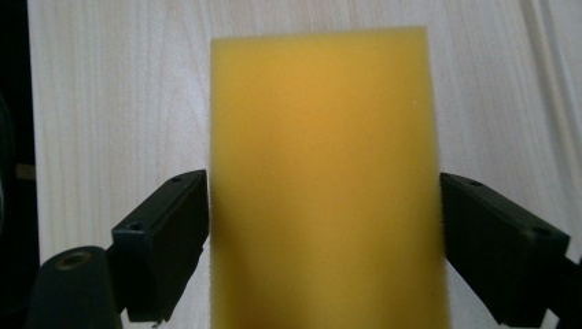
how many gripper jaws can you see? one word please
two

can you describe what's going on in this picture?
a yellow, rectangular foam sponge sits between the dark jaws of a gripper. behind it is a pale surface with a fine wood grain, and there's a dark area along the left edge.

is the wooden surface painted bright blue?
no, it's pale, light wood

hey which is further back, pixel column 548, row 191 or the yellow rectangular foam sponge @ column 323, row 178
Pixel column 548, row 191.

